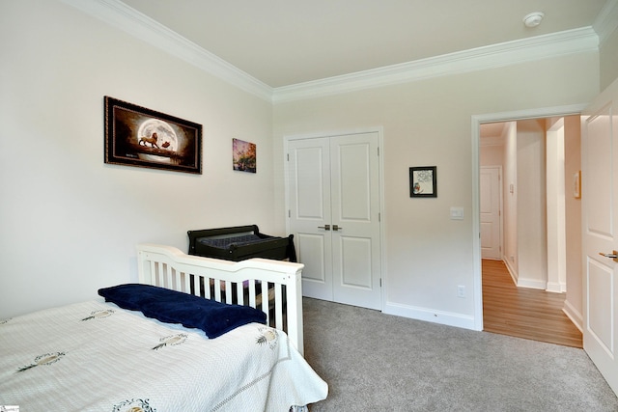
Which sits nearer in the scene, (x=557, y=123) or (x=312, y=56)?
(x=312, y=56)

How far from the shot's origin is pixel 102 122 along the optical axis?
6.12ft

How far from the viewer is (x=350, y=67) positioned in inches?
114

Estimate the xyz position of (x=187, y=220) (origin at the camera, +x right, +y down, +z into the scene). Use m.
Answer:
(-1.05, 0.13, 2.45)

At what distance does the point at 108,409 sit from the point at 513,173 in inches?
208

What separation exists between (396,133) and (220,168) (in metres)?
1.85

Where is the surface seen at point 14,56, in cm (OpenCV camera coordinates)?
(-157, -79, 150)

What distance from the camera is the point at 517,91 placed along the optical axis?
2520mm

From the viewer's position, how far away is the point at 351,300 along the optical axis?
3291mm

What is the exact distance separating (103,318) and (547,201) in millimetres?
4833

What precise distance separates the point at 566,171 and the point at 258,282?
3.31 m

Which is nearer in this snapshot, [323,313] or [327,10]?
[327,10]

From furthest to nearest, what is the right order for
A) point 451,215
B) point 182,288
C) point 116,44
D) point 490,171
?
point 490,171 → point 451,215 → point 182,288 → point 116,44

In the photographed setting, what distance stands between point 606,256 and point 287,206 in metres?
2.85

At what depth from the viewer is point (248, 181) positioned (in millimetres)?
3182

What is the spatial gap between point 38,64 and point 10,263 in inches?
43.6

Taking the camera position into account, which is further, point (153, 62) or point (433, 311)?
point (433, 311)

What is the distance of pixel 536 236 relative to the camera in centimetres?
386

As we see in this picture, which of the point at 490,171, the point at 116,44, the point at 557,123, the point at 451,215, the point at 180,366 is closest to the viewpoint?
the point at 180,366

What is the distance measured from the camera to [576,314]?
2.75m

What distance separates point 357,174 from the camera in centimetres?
319

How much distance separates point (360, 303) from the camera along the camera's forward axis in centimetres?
323

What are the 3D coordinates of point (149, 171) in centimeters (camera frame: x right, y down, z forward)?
(-122, -27, 215)
